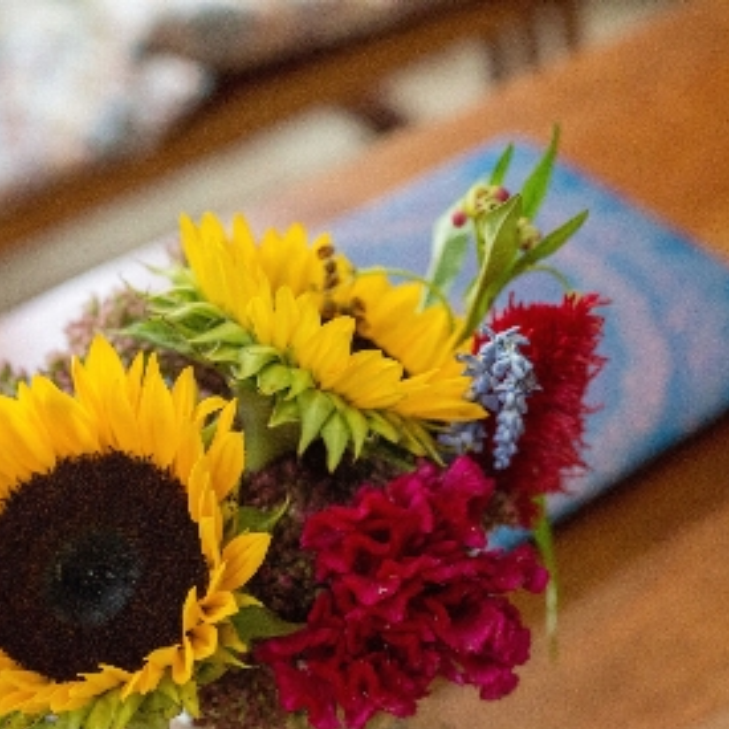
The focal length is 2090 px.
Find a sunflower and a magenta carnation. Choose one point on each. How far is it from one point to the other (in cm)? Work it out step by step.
Sunflower: at (78, 550), depth ≈ 53.3 cm
Magenta carnation: at (404, 603), depth ≈ 52.6 cm
Difference in the image plane ≈ 8.4 cm
Depth difference = 53.3 − 52.6 = 0.7 cm
Straight-line distance = √(difference in the image plane² + depth difference²) = √(8.4² + 0.7²) = 8.4 cm
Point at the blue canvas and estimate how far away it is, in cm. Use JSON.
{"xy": [648, 314], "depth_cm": 88.3}
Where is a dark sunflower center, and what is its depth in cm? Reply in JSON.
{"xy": [88, 565], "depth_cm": 53.3}
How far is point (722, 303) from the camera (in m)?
0.89
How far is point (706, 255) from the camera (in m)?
0.92
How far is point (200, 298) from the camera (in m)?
0.57
